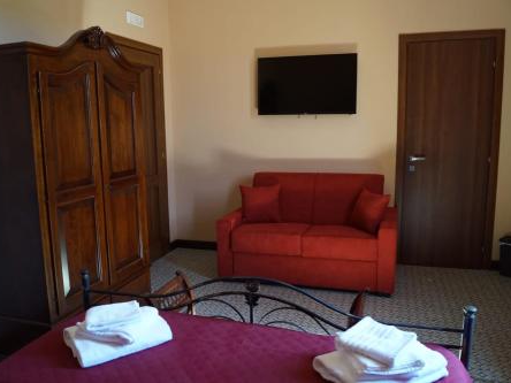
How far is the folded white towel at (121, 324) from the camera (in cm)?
157.0
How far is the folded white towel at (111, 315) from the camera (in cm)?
164.4
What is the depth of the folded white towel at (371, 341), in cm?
144.0
